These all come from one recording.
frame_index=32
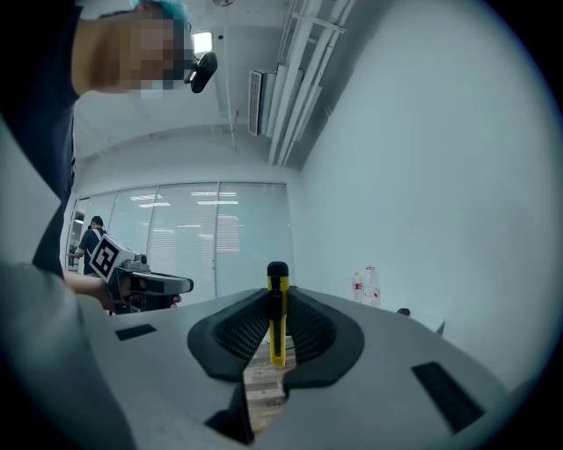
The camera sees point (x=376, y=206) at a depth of 0.83 m.
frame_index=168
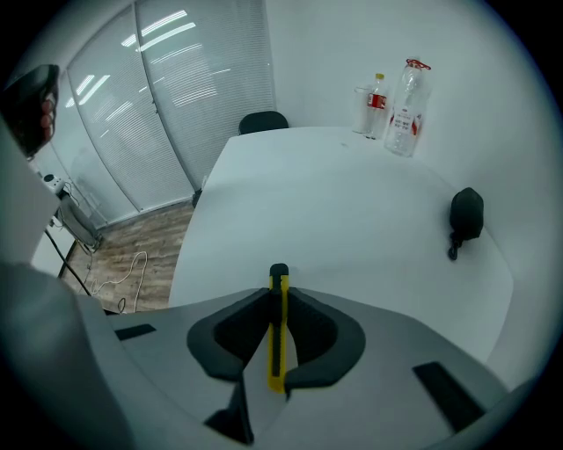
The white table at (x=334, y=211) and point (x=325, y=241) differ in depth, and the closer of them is point (x=325, y=241).
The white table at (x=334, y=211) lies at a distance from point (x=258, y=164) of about 0.21 m.
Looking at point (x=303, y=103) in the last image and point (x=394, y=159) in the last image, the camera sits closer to point (x=394, y=159) in the last image.
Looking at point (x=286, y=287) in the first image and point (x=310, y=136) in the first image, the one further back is point (x=310, y=136) in the first image.
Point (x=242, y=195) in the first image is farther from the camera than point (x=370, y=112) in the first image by 1.33 m.
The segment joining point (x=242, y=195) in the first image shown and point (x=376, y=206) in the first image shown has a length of 1.84 m.
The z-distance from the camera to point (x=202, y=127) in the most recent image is 1.04 m.
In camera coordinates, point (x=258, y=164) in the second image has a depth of 0.29 m.
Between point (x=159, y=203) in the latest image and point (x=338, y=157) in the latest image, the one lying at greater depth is point (x=159, y=203) in the latest image.
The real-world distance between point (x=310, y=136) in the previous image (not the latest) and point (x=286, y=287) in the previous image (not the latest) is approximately 2.36 m.
